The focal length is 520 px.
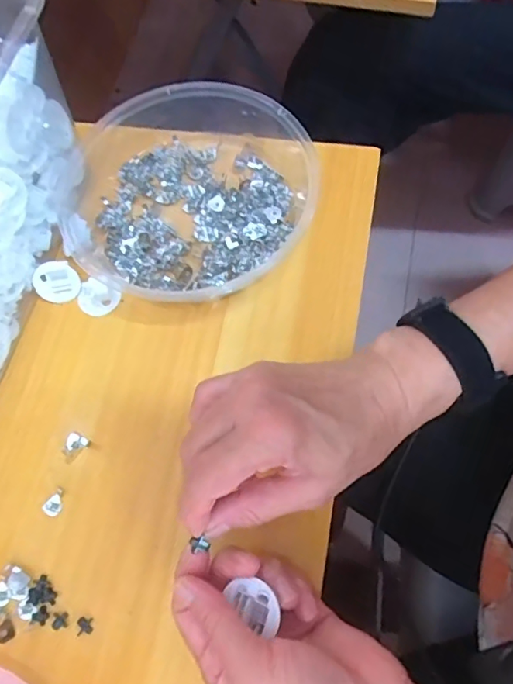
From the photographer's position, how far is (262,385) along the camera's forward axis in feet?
0.817

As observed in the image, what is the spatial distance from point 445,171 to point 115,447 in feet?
2.897

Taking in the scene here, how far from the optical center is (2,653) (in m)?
0.316

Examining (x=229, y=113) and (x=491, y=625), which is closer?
(x=491, y=625)

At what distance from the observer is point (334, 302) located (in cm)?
37.4

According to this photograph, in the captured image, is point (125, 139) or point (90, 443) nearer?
point (90, 443)

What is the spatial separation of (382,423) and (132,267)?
0.758ft

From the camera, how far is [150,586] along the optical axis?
32.3cm

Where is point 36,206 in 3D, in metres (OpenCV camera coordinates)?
(-0.163, -0.100, 0.386)

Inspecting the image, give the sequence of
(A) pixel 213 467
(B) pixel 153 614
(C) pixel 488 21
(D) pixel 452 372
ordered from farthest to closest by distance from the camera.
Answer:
(C) pixel 488 21
(B) pixel 153 614
(D) pixel 452 372
(A) pixel 213 467

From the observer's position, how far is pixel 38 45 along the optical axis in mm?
336

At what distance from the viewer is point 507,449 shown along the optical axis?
0.407 meters

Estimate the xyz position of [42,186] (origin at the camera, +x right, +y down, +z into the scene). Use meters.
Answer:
(-0.157, -0.114, 0.384)

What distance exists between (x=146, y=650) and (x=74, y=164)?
1.139 ft

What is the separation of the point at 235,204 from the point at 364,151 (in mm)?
115

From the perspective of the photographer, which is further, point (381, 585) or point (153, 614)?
point (381, 585)

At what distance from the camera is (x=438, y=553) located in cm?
43.9

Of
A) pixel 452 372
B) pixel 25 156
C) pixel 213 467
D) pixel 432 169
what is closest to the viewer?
pixel 213 467

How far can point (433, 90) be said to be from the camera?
61.0cm

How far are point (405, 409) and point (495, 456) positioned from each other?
19.3 centimetres

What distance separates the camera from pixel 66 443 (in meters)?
0.357

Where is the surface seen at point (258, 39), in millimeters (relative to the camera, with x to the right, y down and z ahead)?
(3, -461, 796)

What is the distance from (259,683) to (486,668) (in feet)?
0.338
